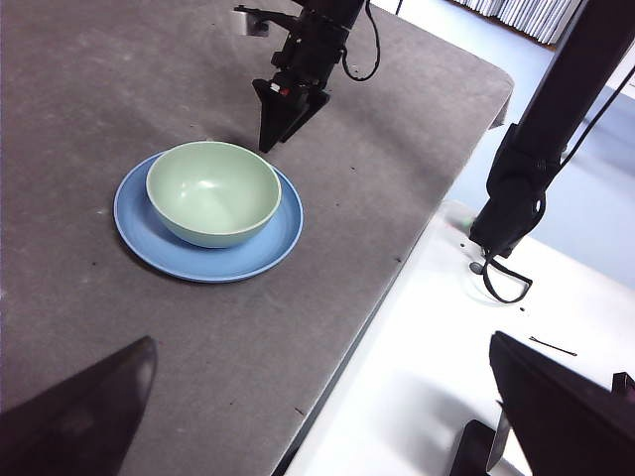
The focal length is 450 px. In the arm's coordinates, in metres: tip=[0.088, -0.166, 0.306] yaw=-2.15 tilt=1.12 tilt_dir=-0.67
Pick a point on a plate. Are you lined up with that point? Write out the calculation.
Plate: at (149, 248)
Going straight down, the gripper lands: below the picture
Error right in the picture ≈ -0.137 m
Error up in the picture ≈ 0.250 m
Picture right, in the arm's axes = (cos(yaw), sin(yaw)) = (cos(-2.15), sin(-2.15)) = (-0.547, -0.837)
Picture up, in the arm's axes = (-sin(yaw), cos(yaw)) = (0.837, -0.547)
Move = error right · picture right + error up · picture up = -0.137 · (-0.547, -0.837) + 0.250 · (0.837, -0.547) = (0.284, -0.022) m
Target = tip + move = (0.088, -0.166) + (0.284, -0.022) = (0.372, -0.188) m
Distance to move = √(0.284² + (-0.022)²) = 0.285 m
Lined up (within 0.02 m)? 0.285 ≥ 0.02, so no
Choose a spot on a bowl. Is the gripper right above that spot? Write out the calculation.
Bowl: at (213, 188)
Going straight down, the gripper lands: below the picture
Error right in the picture ≈ -0.087 m
Error up in the picture ≈ 0.343 m
Picture right, in the arm's axes = (cos(yaw), sin(yaw)) = (cos(-2.15), sin(-2.15)) = (-0.547, -0.837)
Picture up, in the arm's axes = (-sin(yaw), cos(yaw)) = (0.837, -0.547)
Move = error right · picture right + error up · picture up = -0.087 · (-0.547, -0.837) + 0.343 · (0.837, -0.547) = (0.335, -0.115) m
Target = tip + move = (0.088, -0.166) + (0.335, -0.115) = (0.423, -0.281) m
Distance to move = √(0.335² + (-0.115)²) = 0.354 m
Lined up (within 0.02 m)? 0.354 ≥ 0.02, so no
